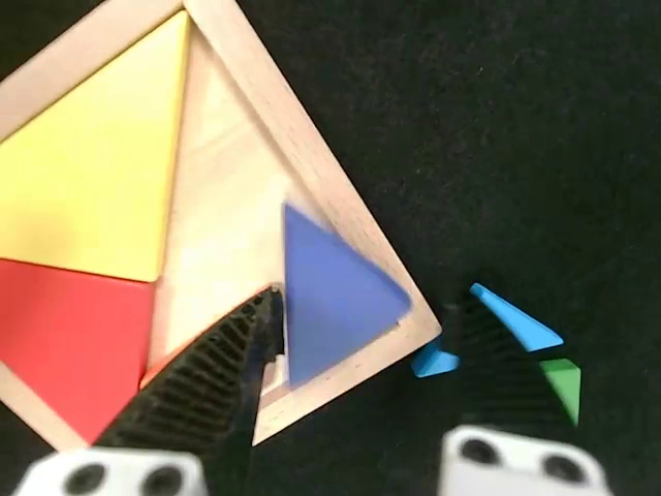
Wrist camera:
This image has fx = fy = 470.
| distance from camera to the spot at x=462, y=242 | 14.5cm |
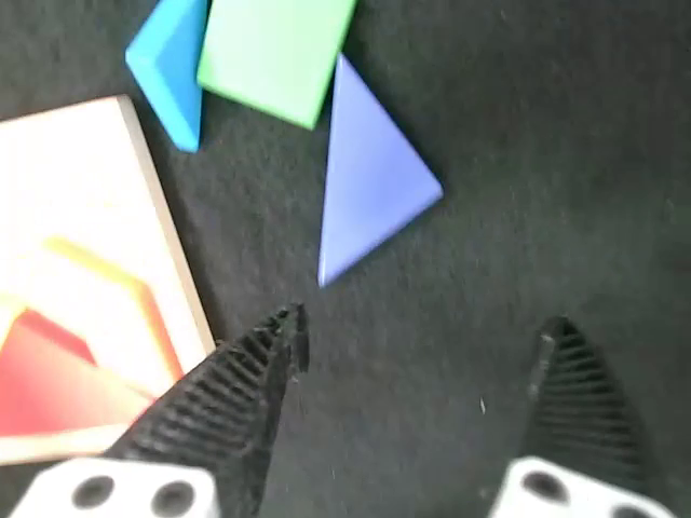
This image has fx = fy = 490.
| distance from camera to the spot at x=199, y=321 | 17.3cm |
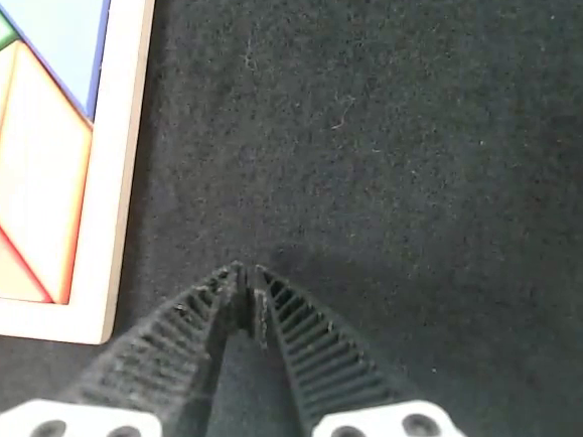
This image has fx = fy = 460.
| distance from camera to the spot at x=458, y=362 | 13.4cm |
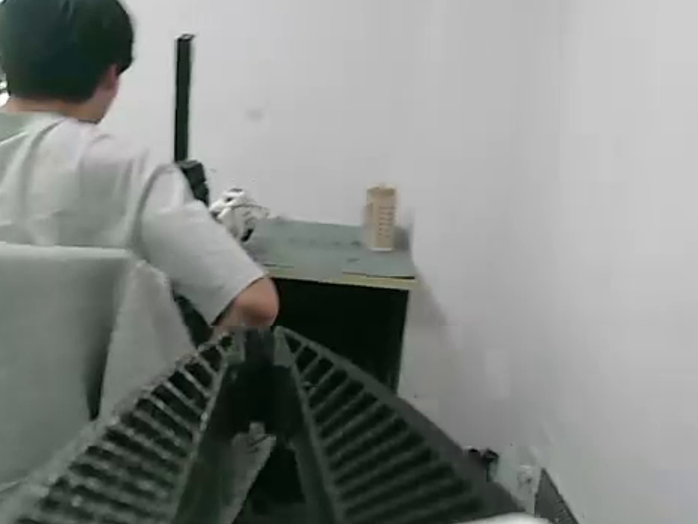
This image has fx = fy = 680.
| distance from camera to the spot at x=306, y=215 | 252.1cm |
